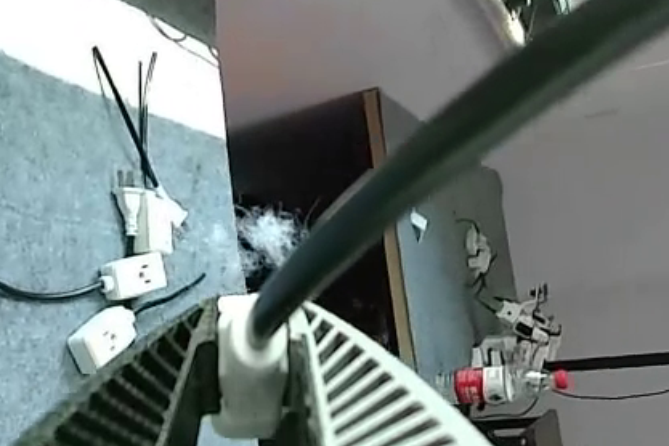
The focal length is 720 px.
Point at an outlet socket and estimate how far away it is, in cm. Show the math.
Location: (133, 276)
Edge pixels: (128, 256), (137, 297)
Span in the image = sqrt((137 - 128)^2 + (297 - 256)^2) = 42 px
Real span ≈ 3.1 cm
Distance from the camera = focal length * real span / span in the image = 720 * 3.1 / 42 = 53.1 cm
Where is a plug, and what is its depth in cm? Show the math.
Location: (246, 389)
Edge pixels: (218, 365), (287, 368)
Span in the image = sqrt((287 - 218)^2 + (368 - 365)^2) = 69 px
Real span ≈ 1.2 cm
Distance from the camera = focal length * real span / span in the image = 720 * 1.2 / 69 = 12.5 cm
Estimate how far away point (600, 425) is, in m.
1.679
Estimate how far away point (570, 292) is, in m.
1.688
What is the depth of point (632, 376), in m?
1.631
